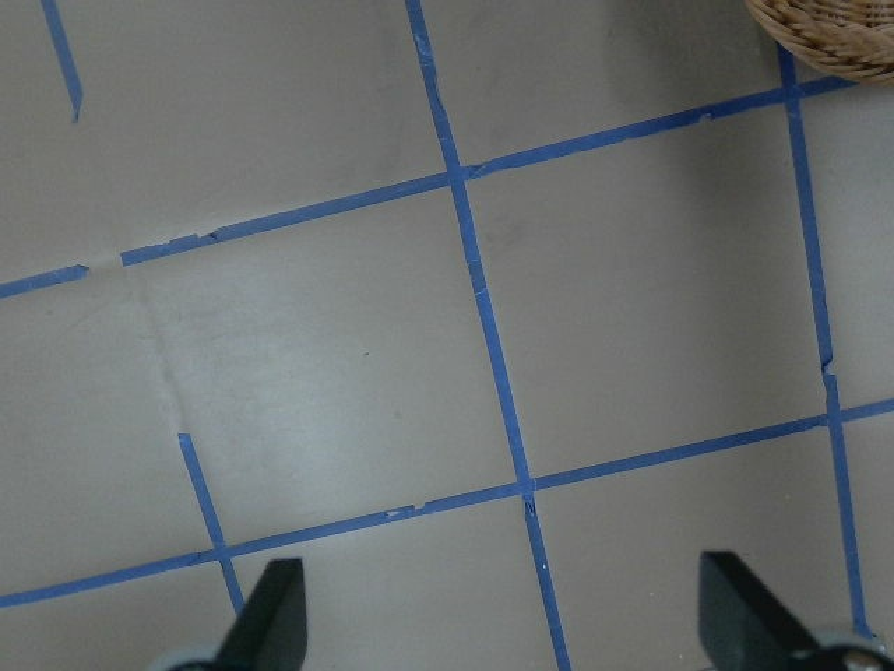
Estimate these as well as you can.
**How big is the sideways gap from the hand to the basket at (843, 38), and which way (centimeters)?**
22.9 cm right

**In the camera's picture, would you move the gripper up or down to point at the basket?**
up

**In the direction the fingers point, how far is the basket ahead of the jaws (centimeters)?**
~26.3 cm

